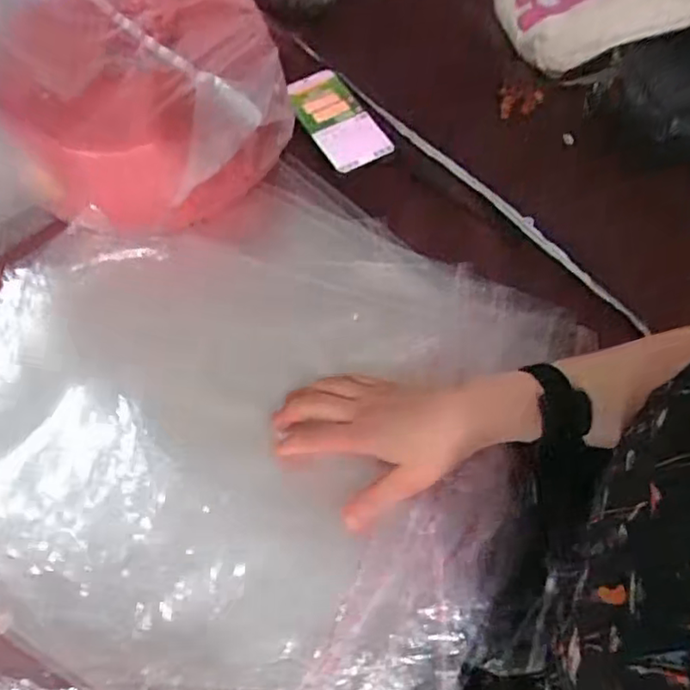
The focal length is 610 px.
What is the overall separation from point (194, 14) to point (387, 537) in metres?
0.580

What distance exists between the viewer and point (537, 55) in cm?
72.6

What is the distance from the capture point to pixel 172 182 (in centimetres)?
57.9

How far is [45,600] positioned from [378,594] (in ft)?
0.780

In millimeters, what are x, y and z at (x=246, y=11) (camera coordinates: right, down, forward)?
(-111, -374, 690)

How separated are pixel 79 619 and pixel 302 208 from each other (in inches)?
16.84

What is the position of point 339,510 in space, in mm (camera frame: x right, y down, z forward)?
(-4, 126, 469)

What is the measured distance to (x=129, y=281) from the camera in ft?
1.880

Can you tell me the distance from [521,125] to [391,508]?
0.488 metres

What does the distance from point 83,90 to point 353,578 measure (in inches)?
19.53

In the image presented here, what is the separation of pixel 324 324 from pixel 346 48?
719 mm

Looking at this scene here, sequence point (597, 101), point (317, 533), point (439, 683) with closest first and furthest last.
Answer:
point (439, 683) < point (317, 533) < point (597, 101)

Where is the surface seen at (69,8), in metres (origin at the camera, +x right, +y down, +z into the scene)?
(-0.268, -0.327, 0.597)

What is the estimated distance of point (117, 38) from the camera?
2.017ft

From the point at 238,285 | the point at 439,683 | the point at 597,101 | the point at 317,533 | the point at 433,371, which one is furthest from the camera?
the point at 597,101

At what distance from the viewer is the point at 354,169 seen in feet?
2.273

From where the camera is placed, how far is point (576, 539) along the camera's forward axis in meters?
0.458

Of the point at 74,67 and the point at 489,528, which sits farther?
the point at 74,67

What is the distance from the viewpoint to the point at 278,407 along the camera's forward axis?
1.738ft

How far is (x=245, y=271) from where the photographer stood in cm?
59.0

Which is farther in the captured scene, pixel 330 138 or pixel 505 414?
pixel 330 138

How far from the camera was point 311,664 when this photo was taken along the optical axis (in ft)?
1.362
